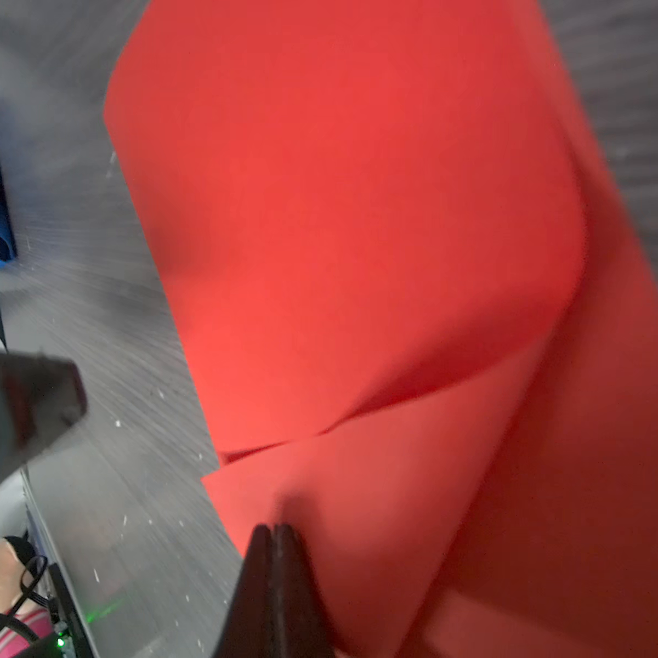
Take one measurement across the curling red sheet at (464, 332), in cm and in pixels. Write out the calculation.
Real span: about 10.2 cm
Opposite edges: (212, 438), (643, 258)
Apparent span = sqrt((643 - 212)^2 + (438 - 258)^2) = 467 px
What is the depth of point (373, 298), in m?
0.065
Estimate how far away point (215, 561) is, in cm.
12.8
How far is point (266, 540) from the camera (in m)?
0.086
